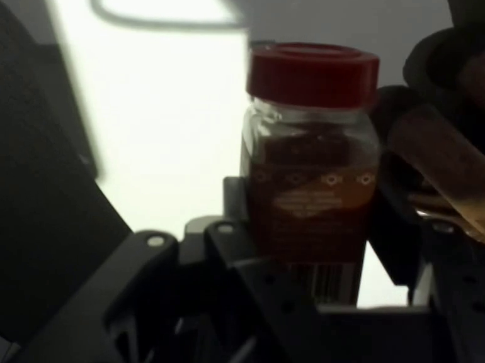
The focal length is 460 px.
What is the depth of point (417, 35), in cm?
22.0
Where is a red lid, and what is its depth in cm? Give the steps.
Position in the image: (311, 75)
Endpoints: (249, 70), (377, 80)
Size in the image = sqrt((377 - 249)**2 + (80 - 70)**2) = 128 px
True size ~ 4.0 cm
Depth = focal length * true size / size in the image = 460 * 4.0 / 128 = 14.4 cm
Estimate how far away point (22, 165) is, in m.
1.380
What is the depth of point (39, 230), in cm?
154.1
